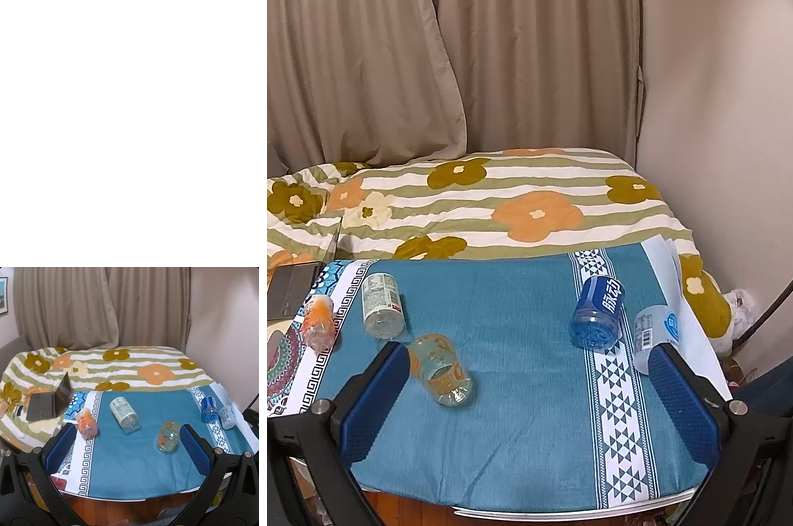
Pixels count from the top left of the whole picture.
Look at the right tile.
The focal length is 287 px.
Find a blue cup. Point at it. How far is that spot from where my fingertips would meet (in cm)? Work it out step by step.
Where the fingertips would meet: at (528, 342), depth ~ 12.9 cm
Blue cup: at (597, 313), depth ~ 34.3 cm
Forward = object depth - fingertip depth = 34.3 - 12.9 = 21.4 cm
Right of the fingertips ~ 8.6 cm
Down from the fingertips ~ 2.4 cm
Total distance = sqrt(forward**2 + right**2 + down**2) = sqrt(21.4**2 + 8.6**2 + 2.4**2) = 23.2 cm
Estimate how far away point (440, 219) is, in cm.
95.0
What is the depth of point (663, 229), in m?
0.795
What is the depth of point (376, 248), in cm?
86.8
